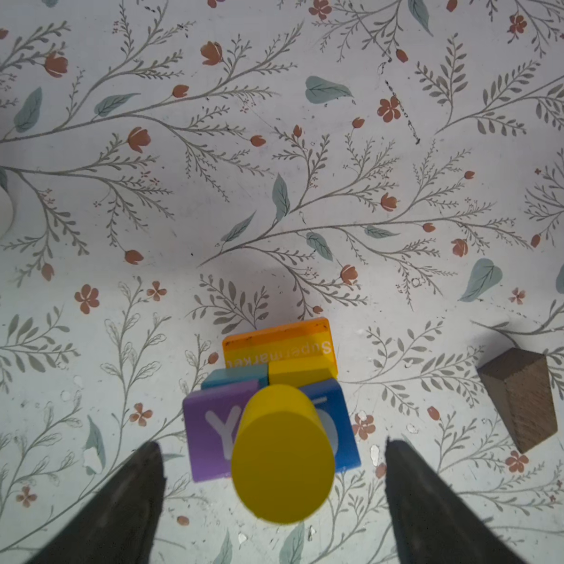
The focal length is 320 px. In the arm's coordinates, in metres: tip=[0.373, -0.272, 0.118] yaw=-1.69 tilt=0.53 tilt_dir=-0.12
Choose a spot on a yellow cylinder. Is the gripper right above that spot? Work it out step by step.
Yellow cylinder: at (282, 454)
Where the gripper would land: (275, 461)
Offset right in the picture ~ 0.002 m
Offset up in the picture ~ 0.004 m
Picture right, in the arm's axes = (cos(yaw), sin(yaw)) = (cos(-1.69), sin(-1.69)) = (-0.119, -0.993)
Picture up, in the arm's axes = (-sin(yaw), cos(yaw)) = (0.993, -0.119)
Move = offset right * picture right + offset up * picture up = 0.002 * (-0.119, -0.993) + 0.004 * (0.993, -0.119) = (0.004, -0.002) m
Goal = tip + move = (0.373, -0.272) + (0.004, -0.002) = (0.377, -0.274) m
Distance to move = sqrt(0.004**2 + (-0.002)**2) = 0.004 m
Lined up (within 0.02 m)? 0.004 < 0.02, so yes
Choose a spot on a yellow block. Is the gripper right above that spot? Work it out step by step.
Yellow block: at (300, 374)
Where the gripper would land: (275, 461)
Offset right in the picture ~ 0.010 m
Offset up in the picture ~ 0.014 m
Picture right, in the arm's axes = (cos(yaw), sin(yaw)) = (cos(-1.69), sin(-1.69)) = (-0.119, -0.993)
Picture up, in the arm's axes = (-sin(yaw), cos(yaw)) = (0.993, -0.119)
Move = offset right * picture right + offset up * picture up = 0.010 * (-0.119, -0.993) + 0.014 * (0.993, -0.119) = (0.013, -0.012) m
Goal = tip + move = (0.373, -0.272) + (0.013, -0.012) = (0.386, -0.284) m
Distance to move = sqrt(0.013**2 + (-0.012)**2) = 0.018 m
Lined up (within 0.02 m)? 0.018 < 0.02, so yes
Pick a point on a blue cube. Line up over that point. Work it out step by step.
Blue cube: at (340, 435)
Where the gripper would land: (275, 461)
Offset right in the picture ~ 0.025 m
Offset up in the picture ~ -0.003 m
Picture right, in the arm's axes = (cos(yaw), sin(yaw)) = (cos(-1.69), sin(-1.69)) = (-0.119, -0.993)
Picture up, in the arm's axes = (-sin(yaw), cos(yaw)) = (0.993, -0.119)
Move = offset right * picture right + offset up * picture up = 0.025 * (-0.119, -0.993) + (-0.003) * (0.993, -0.119) = (-0.006, -0.024) m
Goal = tip + move = (0.373, -0.272) + (-0.006, -0.024) = (0.367, -0.296) m
Distance to move = sqrt((-0.006)**2 + (-0.024)**2) = 0.025 m
Lined up to begin with (within 0.02 m)? 0.025 >= 0.02, so no
